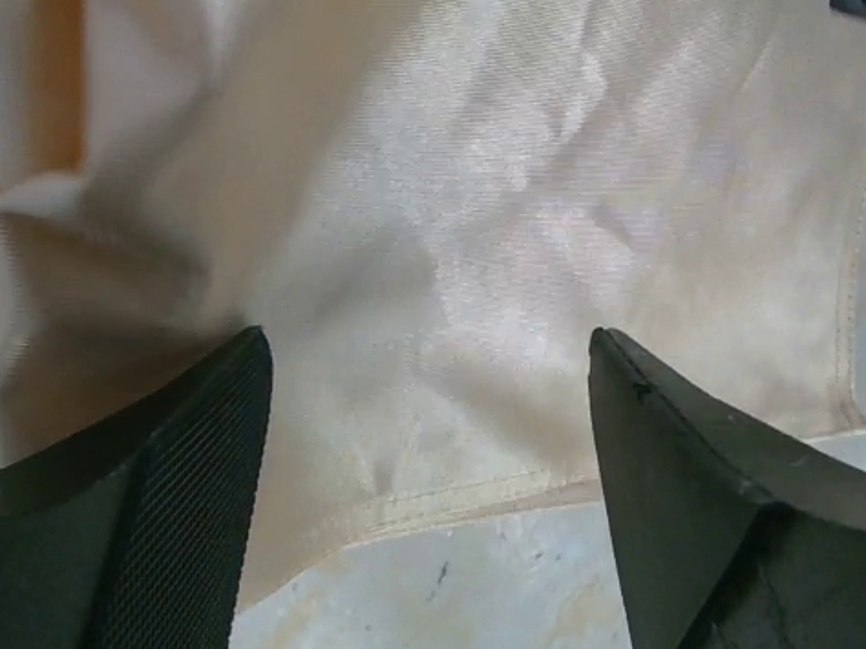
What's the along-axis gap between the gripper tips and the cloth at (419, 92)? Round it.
4cm ahead.
